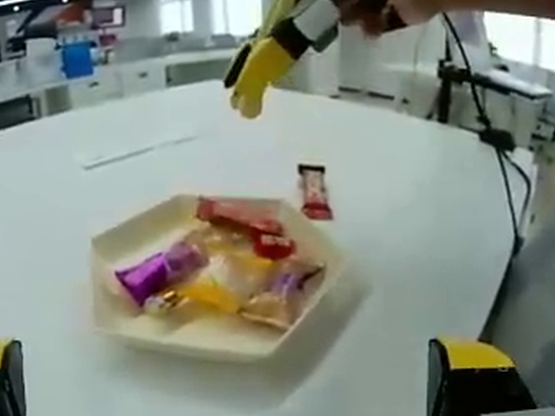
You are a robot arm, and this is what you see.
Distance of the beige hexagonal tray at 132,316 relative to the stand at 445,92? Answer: approx. 43.5 in
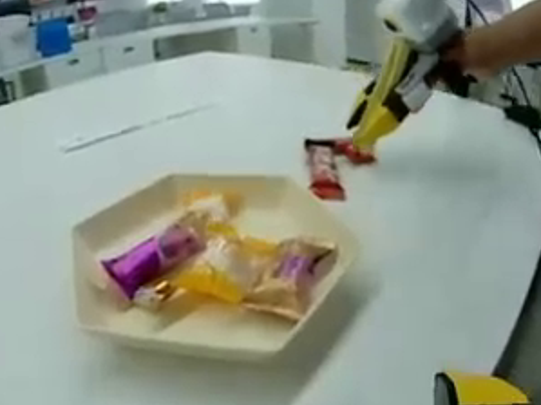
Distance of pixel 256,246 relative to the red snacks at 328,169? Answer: approx. 6.6 in
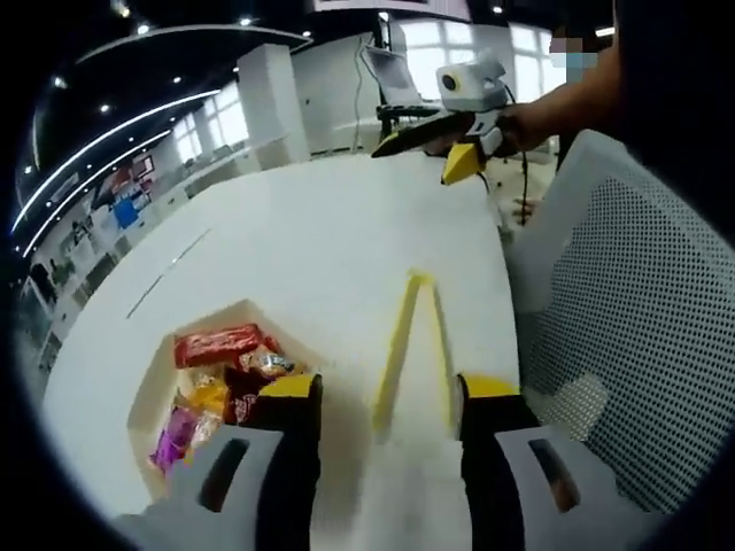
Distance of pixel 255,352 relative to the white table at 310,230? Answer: approx. 9.3 in
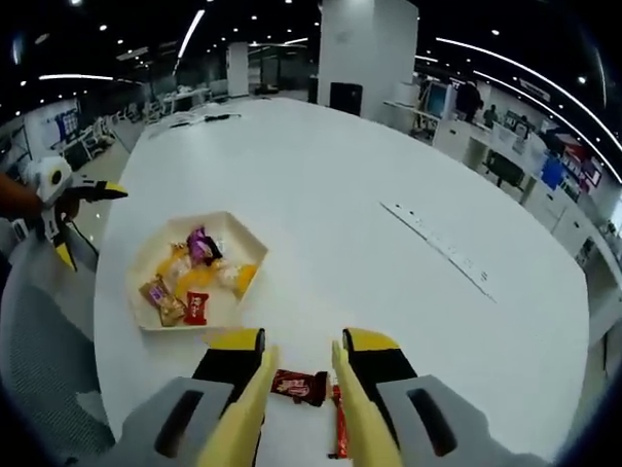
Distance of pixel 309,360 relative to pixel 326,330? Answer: approx. 1.7 in
